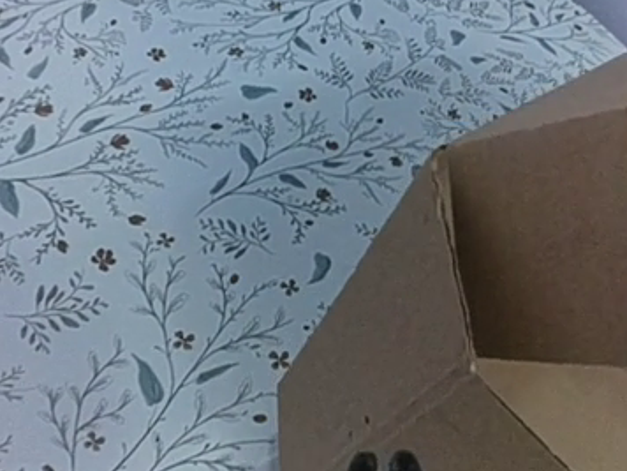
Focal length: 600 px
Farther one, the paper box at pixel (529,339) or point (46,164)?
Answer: Point (46,164)
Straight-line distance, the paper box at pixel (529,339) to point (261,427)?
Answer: 23.5 centimeters
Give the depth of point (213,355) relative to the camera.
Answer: 37.7 centimeters
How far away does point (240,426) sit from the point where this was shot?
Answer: 35.6 centimeters
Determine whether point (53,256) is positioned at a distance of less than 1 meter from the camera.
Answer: Yes
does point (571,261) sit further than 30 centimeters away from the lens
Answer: No
